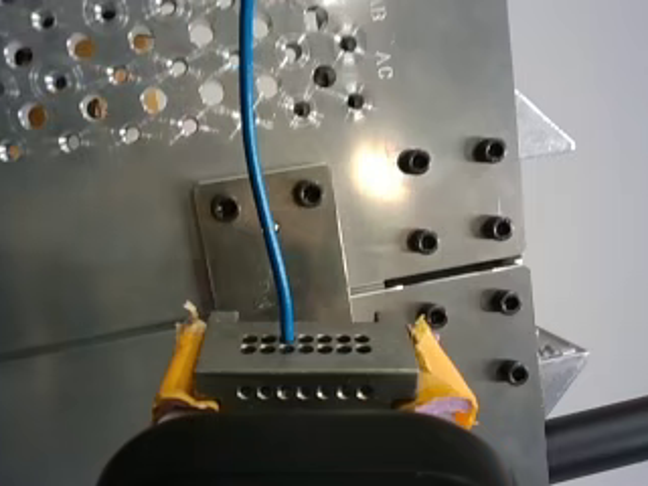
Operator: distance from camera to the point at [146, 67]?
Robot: Roughly 20.6cm.
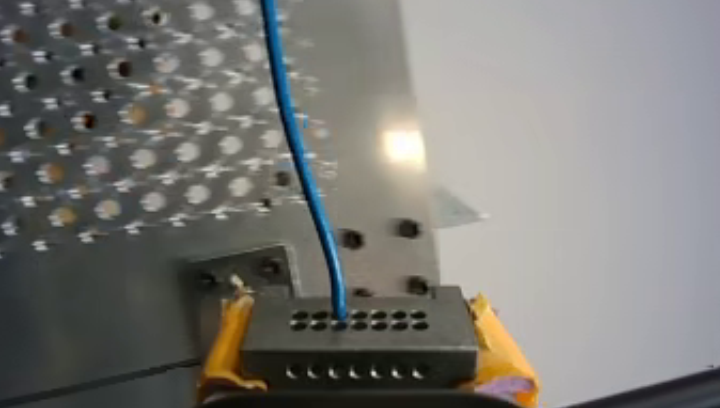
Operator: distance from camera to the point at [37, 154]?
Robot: Roughly 28.3cm.
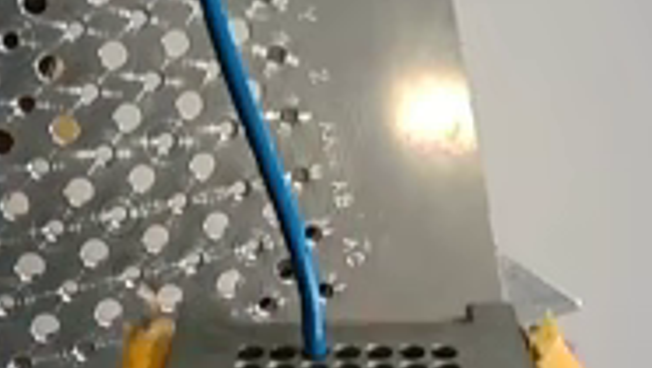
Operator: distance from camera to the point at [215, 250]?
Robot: Roughly 34.1cm.
